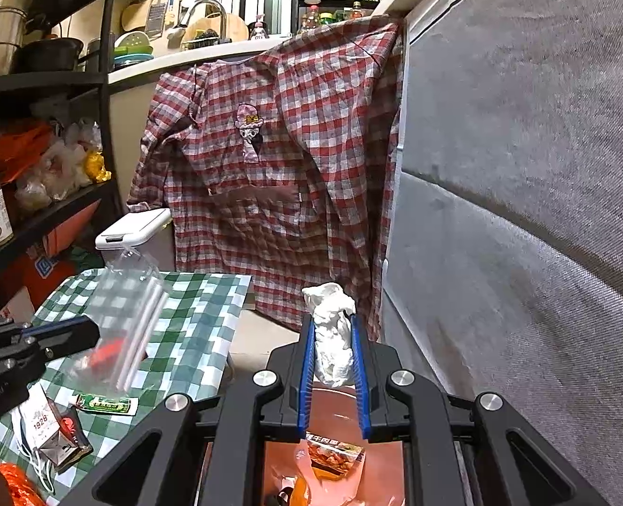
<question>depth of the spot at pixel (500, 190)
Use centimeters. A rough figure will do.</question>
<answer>17 cm</answer>
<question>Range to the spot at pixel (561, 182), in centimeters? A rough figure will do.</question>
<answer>11 cm</answer>
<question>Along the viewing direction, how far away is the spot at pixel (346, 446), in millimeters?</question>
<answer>363 mm</answer>
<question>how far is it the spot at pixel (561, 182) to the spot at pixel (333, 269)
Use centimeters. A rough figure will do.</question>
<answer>50 cm</answer>
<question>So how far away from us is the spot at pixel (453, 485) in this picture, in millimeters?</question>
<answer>39 mm</answer>
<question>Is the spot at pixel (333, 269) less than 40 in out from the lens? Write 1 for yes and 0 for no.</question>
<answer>1</answer>
